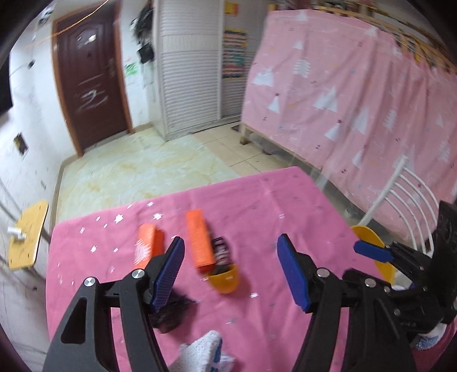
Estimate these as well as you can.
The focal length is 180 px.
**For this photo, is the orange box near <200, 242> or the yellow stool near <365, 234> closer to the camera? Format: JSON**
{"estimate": "orange box"}

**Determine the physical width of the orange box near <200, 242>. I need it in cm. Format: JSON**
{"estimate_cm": 2.6}

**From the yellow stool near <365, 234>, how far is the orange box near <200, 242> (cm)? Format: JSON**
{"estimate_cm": 49.4}

